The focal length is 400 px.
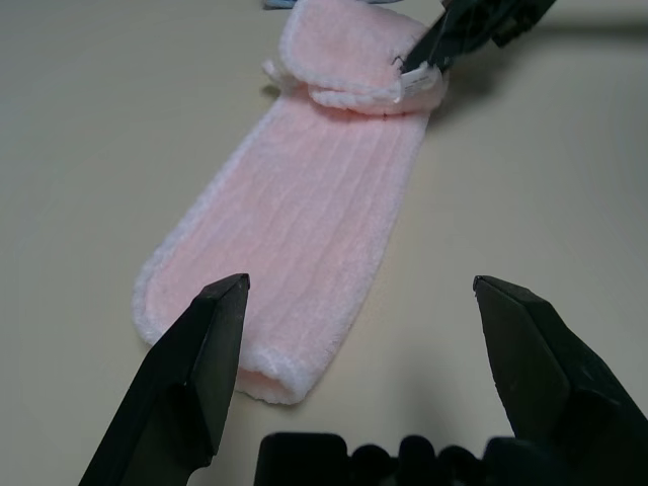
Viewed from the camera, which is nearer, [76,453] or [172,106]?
[76,453]

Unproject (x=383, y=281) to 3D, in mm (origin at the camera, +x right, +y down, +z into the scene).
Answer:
(31, 18, 207)

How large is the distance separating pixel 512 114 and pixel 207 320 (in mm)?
285

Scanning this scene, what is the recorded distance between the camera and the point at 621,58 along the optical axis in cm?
33.0

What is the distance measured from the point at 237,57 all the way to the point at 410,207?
276mm

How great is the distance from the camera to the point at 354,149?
0.268 m

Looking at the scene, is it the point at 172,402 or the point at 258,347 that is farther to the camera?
the point at 258,347

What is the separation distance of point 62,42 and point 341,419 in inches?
22.03

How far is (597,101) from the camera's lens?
0.959 feet

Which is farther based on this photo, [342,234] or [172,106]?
[172,106]

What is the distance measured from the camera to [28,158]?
0.319m

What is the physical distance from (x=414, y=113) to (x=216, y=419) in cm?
25.2

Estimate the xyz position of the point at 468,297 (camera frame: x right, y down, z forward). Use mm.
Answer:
(71, 24, 196)

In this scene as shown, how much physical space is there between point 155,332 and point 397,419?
0.114 metres

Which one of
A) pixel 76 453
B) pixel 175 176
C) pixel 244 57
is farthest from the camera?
pixel 244 57

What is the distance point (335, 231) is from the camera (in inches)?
8.73

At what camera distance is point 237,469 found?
0.157 meters

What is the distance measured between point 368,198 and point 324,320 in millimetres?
84

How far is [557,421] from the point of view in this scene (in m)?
0.076

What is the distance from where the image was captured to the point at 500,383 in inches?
4.00

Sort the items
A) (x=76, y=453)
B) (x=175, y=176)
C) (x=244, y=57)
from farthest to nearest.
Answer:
(x=244, y=57) → (x=175, y=176) → (x=76, y=453)

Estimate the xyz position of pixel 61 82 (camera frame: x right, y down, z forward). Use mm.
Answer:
(-271, -171, 407)

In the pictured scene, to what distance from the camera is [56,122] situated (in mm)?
353
